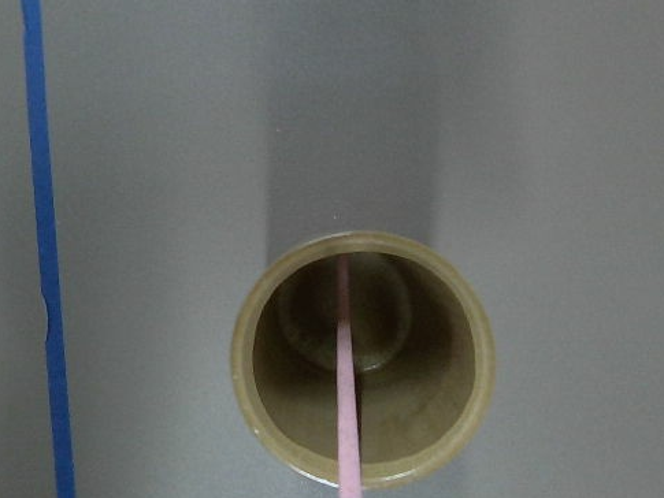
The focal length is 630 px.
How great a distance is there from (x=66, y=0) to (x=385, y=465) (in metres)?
0.27

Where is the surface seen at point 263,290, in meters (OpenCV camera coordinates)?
(-0.021, 0.013, 0.195)

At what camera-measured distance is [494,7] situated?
1.033 feet

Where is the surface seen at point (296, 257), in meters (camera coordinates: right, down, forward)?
(-0.011, 0.003, 0.196)

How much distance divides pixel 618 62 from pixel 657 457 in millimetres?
198

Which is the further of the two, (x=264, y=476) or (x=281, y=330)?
(x=264, y=476)

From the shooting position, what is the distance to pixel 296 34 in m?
0.32

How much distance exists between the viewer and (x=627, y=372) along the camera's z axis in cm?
32.4

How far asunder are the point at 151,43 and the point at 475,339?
0.722ft

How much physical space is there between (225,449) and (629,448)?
20.4cm

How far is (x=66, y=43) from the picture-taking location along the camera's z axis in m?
0.31

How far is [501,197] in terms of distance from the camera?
0.32m

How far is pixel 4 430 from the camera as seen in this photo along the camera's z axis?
322mm

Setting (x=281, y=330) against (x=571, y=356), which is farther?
(x=571, y=356)

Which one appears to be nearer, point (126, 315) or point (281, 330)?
point (281, 330)

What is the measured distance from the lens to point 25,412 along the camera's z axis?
322mm

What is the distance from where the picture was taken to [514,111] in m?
0.32

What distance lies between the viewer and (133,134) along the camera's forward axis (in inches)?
12.45

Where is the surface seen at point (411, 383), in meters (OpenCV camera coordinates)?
(0.033, 0.056, 0.263)

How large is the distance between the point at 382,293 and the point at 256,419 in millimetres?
119

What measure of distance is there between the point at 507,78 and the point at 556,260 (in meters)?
0.09
